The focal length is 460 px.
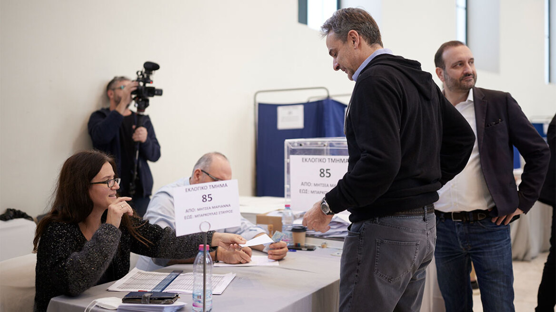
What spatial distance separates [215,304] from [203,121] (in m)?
3.13

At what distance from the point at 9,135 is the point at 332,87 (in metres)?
4.09

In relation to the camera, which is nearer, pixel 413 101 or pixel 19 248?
pixel 413 101

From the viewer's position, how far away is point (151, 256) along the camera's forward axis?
1812 millimetres

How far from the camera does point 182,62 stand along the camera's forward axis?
13.5 ft

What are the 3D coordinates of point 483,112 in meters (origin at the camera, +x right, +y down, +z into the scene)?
(0.89, -0.19, 1.98)

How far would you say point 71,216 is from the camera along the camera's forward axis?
1.57 m

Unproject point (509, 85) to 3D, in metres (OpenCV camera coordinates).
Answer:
(4.29, -1.30, 8.46)

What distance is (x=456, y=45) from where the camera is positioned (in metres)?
2.09

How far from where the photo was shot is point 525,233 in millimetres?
4723

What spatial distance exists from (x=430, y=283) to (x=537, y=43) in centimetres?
853

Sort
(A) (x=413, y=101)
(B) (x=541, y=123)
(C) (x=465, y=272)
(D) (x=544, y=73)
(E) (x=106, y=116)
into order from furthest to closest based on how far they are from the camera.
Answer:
(D) (x=544, y=73)
(B) (x=541, y=123)
(E) (x=106, y=116)
(C) (x=465, y=272)
(A) (x=413, y=101)

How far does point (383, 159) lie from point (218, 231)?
1.26 m

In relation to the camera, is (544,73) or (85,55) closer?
(85,55)

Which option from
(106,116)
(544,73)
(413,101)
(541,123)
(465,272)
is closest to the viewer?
(413,101)

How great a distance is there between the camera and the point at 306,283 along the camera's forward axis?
1628mm

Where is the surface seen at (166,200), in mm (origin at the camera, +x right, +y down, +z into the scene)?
(-535, 216, 2186)

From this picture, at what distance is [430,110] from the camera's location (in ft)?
4.54

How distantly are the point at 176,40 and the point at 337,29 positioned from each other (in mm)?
2884

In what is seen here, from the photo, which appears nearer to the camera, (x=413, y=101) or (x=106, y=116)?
(x=413, y=101)

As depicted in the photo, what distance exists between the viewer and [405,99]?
1.28m

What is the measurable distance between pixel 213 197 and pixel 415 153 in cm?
60

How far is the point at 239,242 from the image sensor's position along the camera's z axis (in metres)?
1.82
